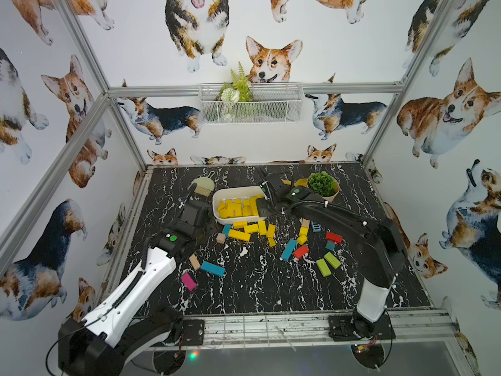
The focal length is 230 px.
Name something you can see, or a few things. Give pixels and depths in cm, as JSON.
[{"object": "teal slanted block", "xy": [288, 249], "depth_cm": 92.9}, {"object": "red block", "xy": [299, 253], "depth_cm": 92.5}, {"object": "teal long block", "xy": [214, 269], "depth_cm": 88.0}, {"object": "magenta block", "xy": [186, 278], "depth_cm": 86.1}]
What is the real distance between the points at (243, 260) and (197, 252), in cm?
18.7
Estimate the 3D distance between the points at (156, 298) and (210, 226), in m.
0.353
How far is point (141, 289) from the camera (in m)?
0.454
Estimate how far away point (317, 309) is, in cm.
79.9
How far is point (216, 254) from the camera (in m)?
0.925
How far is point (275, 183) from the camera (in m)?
0.685
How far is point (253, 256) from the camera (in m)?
0.922
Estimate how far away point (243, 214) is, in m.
1.022
